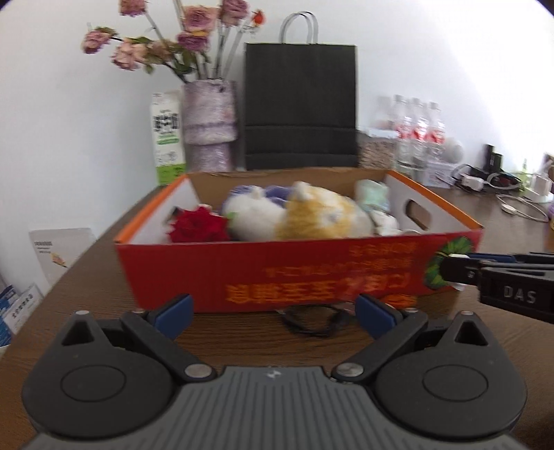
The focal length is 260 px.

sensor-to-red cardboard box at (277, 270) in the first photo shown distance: 18.9 cm.
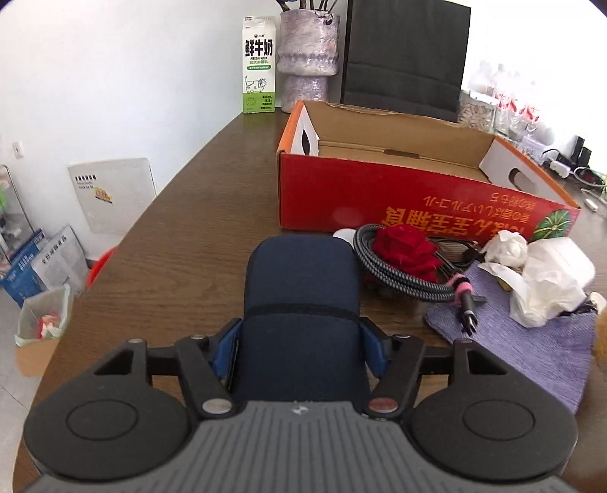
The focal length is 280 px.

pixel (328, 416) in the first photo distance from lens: 4.3 cm.
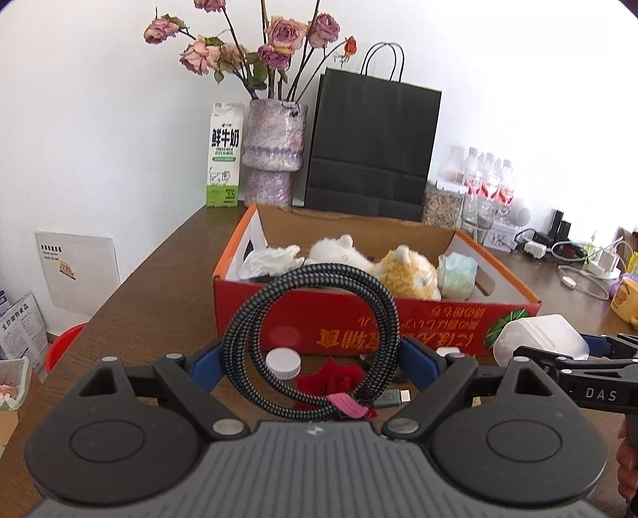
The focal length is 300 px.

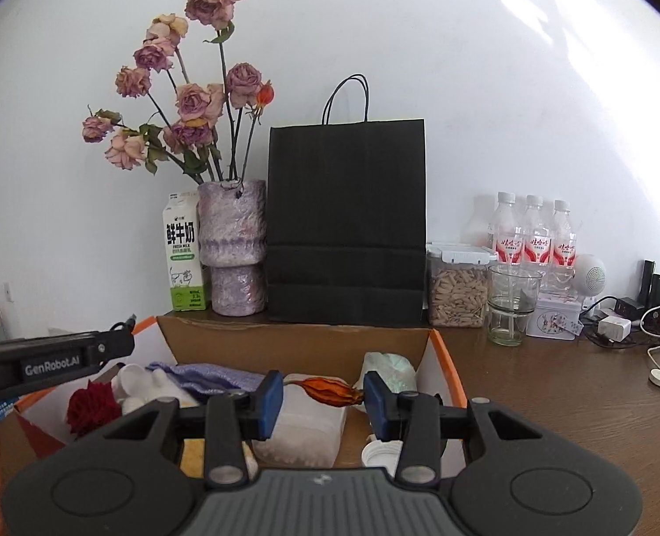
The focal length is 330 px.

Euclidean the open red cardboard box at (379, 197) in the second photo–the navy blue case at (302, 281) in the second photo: 10.6 cm.
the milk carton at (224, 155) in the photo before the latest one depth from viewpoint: 59.4 cm.
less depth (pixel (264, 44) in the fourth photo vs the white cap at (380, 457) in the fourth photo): The white cap at (380, 457) in the fourth photo.
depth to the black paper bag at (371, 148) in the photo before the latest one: 58.4 cm.
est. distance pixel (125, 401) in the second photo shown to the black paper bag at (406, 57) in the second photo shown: 65.8 cm.
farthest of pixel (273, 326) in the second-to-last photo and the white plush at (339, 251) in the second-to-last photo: The white plush at (339, 251) in the second-to-last photo.
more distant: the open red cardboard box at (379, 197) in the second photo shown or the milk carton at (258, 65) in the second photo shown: The milk carton.
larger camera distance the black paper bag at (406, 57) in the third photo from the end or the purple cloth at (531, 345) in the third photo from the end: The black paper bag.
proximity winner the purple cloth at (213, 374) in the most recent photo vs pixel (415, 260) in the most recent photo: The purple cloth at (213, 374) in the most recent photo.
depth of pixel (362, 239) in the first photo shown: 18.0 cm.
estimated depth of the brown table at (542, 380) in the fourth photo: 32.6 cm.
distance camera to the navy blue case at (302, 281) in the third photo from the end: 15.3 cm.
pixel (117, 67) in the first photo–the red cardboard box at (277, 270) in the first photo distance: 76.9 cm.
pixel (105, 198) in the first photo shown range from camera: 71.2 cm.
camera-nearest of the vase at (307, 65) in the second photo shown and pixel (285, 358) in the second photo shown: Pixel (285, 358) in the second photo shown.
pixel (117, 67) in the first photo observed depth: 53.8 cm.
